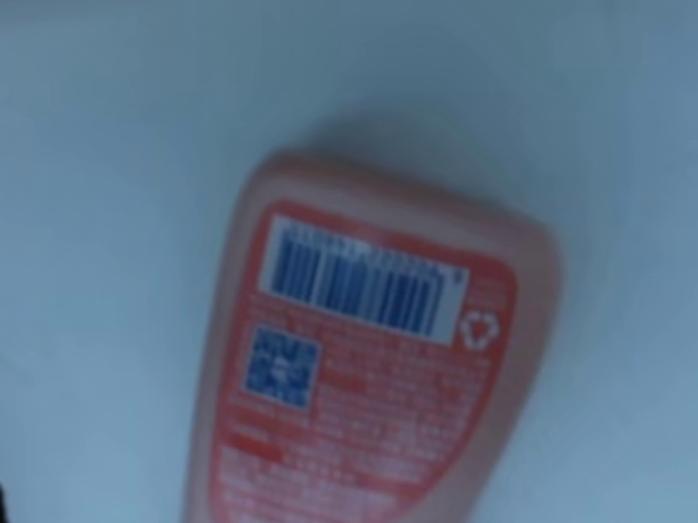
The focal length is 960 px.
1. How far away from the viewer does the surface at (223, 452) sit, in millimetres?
161 millimetres.
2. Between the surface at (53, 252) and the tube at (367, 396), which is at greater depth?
The surface at (53, 252).
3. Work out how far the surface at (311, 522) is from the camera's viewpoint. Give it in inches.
6.2 inches.
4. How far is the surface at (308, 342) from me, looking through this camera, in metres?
0.157 metres.
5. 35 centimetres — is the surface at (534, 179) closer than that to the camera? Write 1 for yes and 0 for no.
1
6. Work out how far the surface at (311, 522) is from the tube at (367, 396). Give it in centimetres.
2.3 centimetres.
